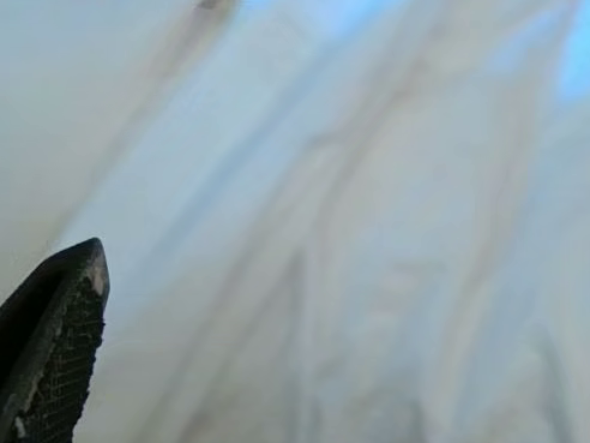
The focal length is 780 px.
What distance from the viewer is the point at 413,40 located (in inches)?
20.87

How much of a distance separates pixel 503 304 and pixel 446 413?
0.233 ft

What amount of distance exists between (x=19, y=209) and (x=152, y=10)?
0.152 meters

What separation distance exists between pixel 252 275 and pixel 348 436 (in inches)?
4.14

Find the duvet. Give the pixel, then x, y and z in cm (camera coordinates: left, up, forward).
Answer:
[389,336], at (-5.3, -6.4, 43.0)

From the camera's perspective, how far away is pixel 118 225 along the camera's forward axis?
1.453 ft

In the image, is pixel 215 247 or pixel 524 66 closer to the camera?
pixel 215 247

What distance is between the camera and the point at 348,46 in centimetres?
49.5

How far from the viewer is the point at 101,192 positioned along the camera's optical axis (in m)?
0.456

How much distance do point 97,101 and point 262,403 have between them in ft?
0.672

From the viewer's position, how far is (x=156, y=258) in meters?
0.429

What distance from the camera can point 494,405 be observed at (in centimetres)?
41.4

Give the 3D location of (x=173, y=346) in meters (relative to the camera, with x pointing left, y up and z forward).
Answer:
(0.066, -0.068, 0.422)

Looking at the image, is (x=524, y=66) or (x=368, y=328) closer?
(x=368, y=328)

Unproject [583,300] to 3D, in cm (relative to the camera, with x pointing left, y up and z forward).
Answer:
(-16.5, -4.5, 43.6)

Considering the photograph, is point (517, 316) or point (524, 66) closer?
point (517, 316)

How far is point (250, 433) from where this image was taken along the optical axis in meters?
0.447

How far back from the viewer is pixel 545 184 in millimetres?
486
